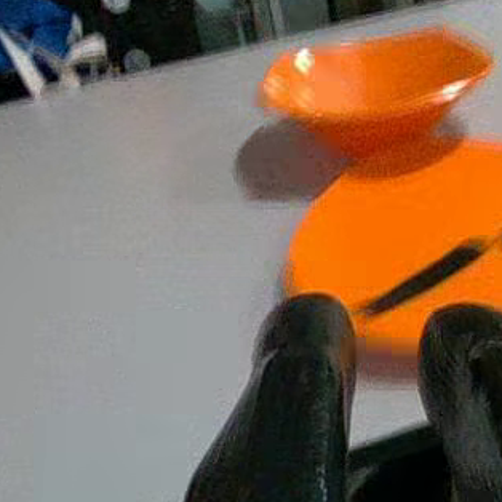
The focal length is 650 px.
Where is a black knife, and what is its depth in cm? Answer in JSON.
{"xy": [470, 250], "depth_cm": 35.9}
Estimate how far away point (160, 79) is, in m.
0.83
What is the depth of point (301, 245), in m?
0.37
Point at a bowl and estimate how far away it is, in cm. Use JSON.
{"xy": [349, 77], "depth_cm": 56.4}
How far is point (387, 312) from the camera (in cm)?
32.2
